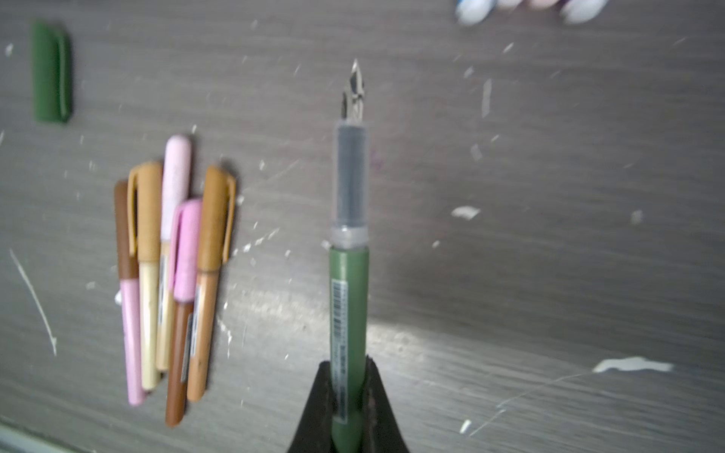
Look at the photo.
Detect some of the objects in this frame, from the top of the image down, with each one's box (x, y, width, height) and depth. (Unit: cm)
green pen cap: [31, 20, 41, 103], 16.1 cm
pink capped pen: [156, 135, 36, 236], 15.0 cm
brown capped pen: [127, 162, 35, 229], 15.4 cm
brown capped pen: [187, 166, 49, 236], 14.8 cm
pink capped pen: [114, 180, 31, 226], 15.9 cm
pink capped pen: [165, 199, 37, 228], 15.1 cm

